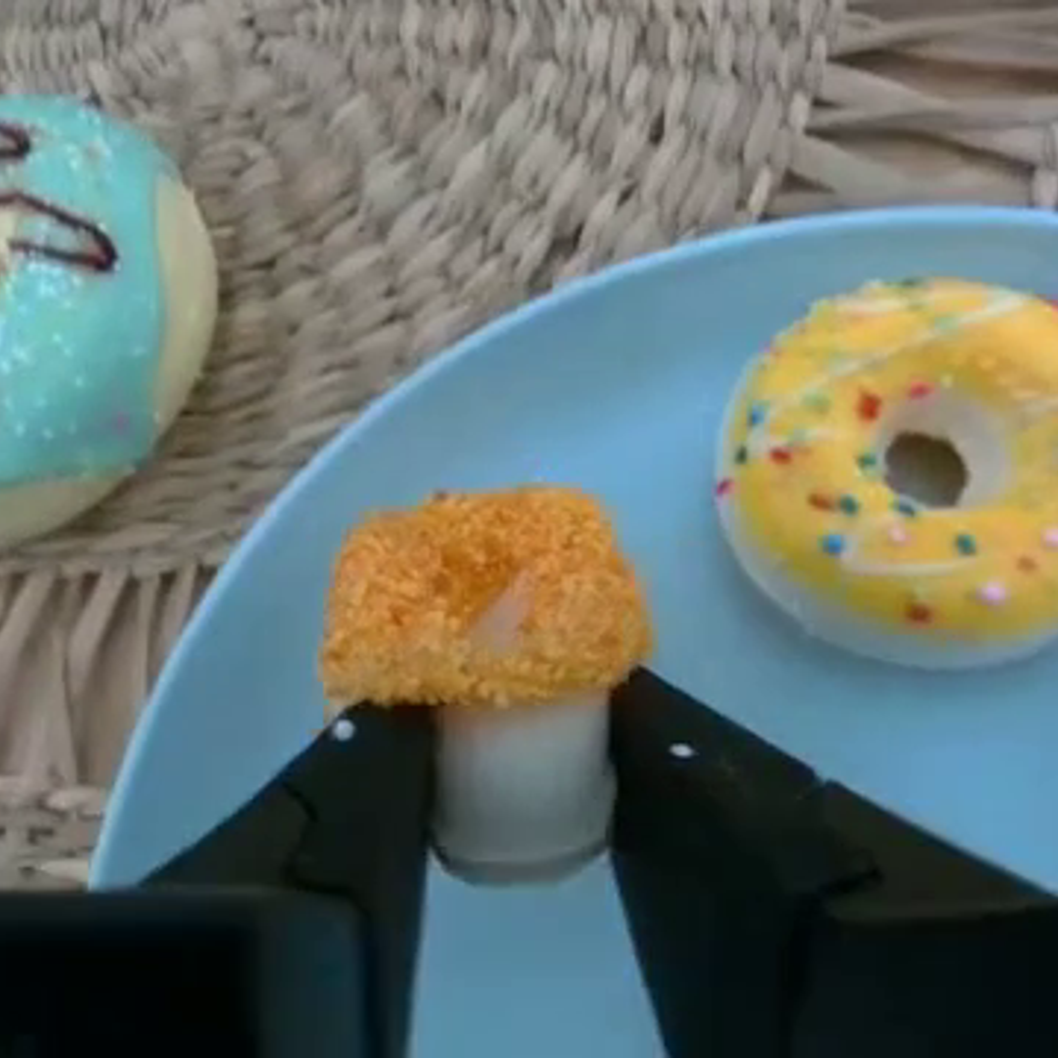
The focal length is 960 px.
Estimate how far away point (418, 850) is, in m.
0.082
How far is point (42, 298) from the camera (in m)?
0.141
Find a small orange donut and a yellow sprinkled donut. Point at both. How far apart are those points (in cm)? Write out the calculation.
Small orange donut: pixel (486, 598), depth ≈ 10.0 cm
Yellow sprinkled donut: pixel (938, 465), depth ≈ 11.0 cm
Difference across the image ≈ 5.5 cm
Depth difference = 11.0 - 10.0 = 1.0 cm
Straight-line distance = √(difference across the image² + depth difference²) = √(5.5² + 1.0²) = 5.6 cm
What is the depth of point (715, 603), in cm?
12.2
